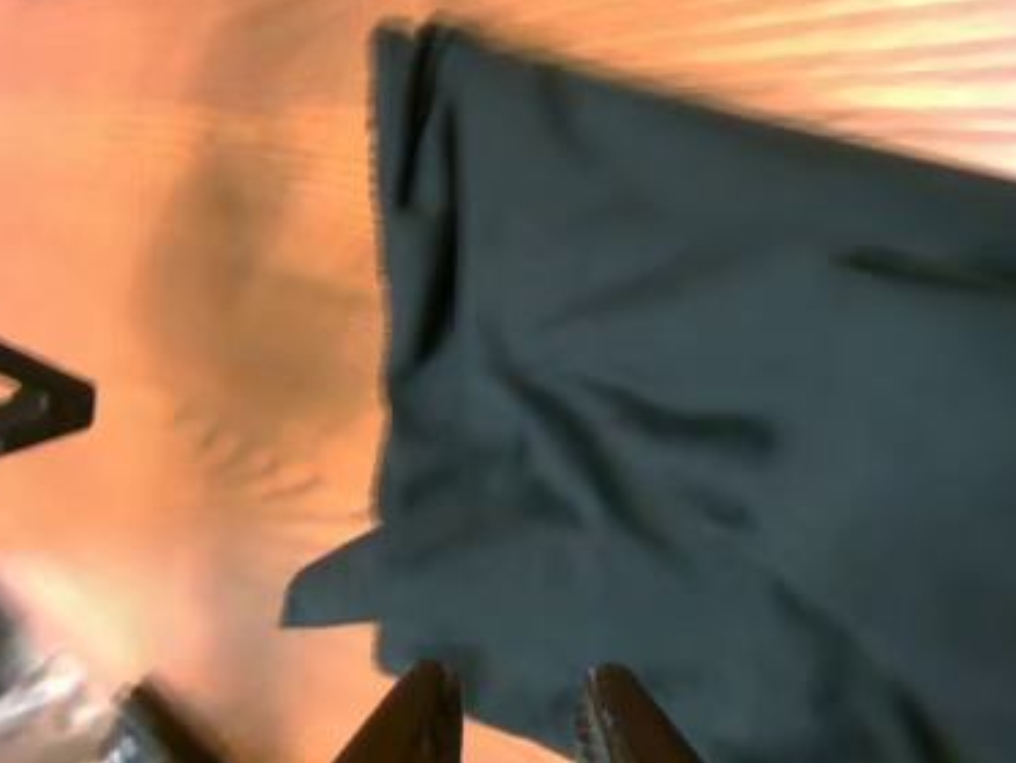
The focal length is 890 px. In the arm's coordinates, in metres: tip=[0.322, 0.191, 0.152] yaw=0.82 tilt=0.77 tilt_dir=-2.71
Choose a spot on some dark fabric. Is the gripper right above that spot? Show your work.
Dark fabric: at (889, 445)
Where the gripper would land: (966, 451)
Gap right in the picture: about -0.018 m
Gap up in the picture: about -0.002 m
Picture right, in the arm's axes = (cos(yaw), sin(yaw)) = (cos(0.82), sin(0.82)) = (0.682, 0.731)
Picture up, in the arm's axes = (-sin(yaw), cos(yaw)) = (-0.731, 0.682)
Move = gap right * picture right + gap up * picture up = -0.018 * (0.682, 0.731) + (-0.002) * (-0.731, 0.682) = (-0.011, -0.015) m
Goal = tip + move = (0.322, 0.191) + (-0.011, -0.015) = (0.311, 0.176) m
Distance to move = sqrt((-0.011)^2 + (-0.015)^2) = 0.019 m
Lined up (within 0.02 m)? 0.019 < 0.02, so yes
